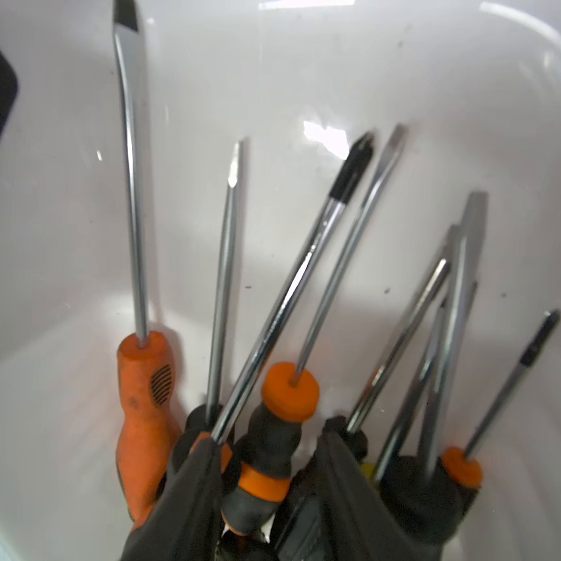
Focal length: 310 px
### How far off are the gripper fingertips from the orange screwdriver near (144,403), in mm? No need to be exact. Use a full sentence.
The gap between the jaw tips and the orange screwdriver near (144,403) is about 54 mm.

